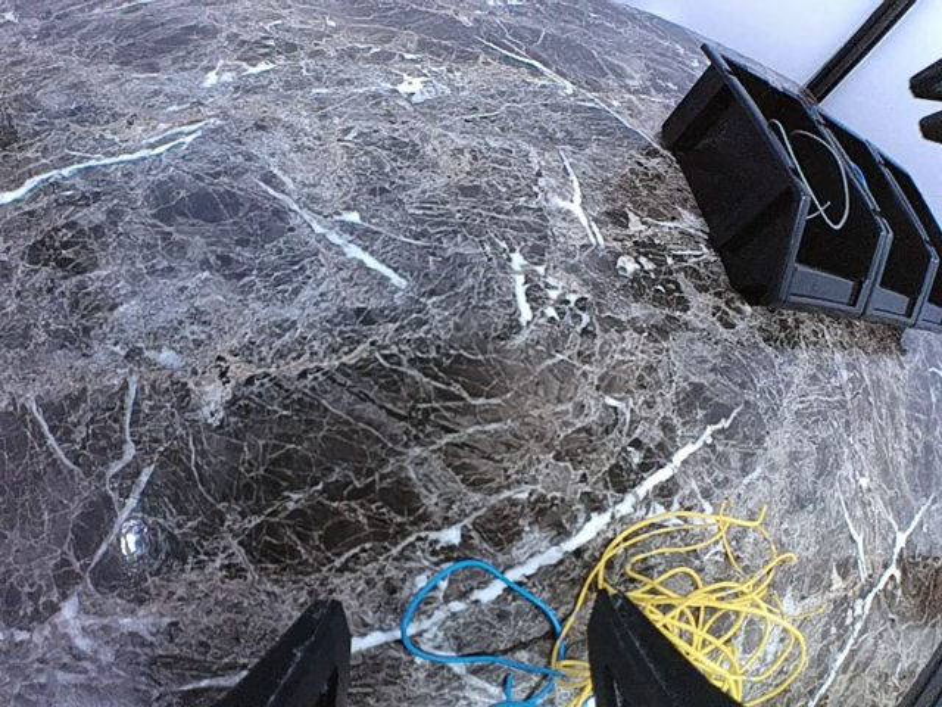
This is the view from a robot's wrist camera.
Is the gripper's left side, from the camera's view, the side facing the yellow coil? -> No.
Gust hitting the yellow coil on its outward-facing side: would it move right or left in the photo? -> Left.
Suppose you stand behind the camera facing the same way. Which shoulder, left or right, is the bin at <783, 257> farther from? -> Left.
